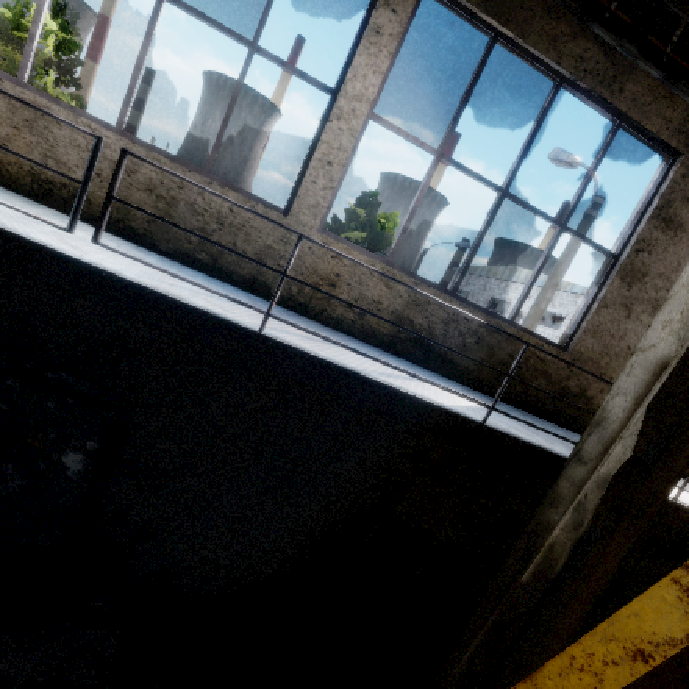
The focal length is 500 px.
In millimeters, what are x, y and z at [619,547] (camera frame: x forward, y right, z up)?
(3690, 1964, -1477)

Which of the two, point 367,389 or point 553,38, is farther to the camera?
point 553,38

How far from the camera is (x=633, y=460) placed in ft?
11.6

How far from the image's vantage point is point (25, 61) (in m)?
4.64

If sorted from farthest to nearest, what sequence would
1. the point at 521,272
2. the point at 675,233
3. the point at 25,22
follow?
the point at 521,272
the point at 25,22
the point at 675,233

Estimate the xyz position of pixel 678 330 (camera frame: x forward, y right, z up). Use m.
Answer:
(3.66, 2.24, 0.07)

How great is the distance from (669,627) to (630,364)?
1.90 m

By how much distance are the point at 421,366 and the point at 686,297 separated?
3063 mm

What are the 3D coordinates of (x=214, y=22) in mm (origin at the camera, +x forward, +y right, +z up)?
(5032, -1273, 3066)

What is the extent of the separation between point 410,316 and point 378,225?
54.3ft

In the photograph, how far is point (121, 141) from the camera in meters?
4.94

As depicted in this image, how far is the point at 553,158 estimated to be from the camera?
540 inches

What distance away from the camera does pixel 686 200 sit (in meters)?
6.86

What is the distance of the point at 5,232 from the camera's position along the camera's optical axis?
2.68 metres

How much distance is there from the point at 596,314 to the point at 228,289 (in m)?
4.79

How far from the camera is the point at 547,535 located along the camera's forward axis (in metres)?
3.83

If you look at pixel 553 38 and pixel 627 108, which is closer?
pixel 553 38

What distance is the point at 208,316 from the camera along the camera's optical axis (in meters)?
3.09

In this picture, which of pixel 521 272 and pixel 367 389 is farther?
pixel 521 272

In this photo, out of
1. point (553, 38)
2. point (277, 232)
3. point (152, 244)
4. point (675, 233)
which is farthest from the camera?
point (675, 233)

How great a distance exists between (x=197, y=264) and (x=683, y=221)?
238 inches

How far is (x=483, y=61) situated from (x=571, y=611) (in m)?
5.41

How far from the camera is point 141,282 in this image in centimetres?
303
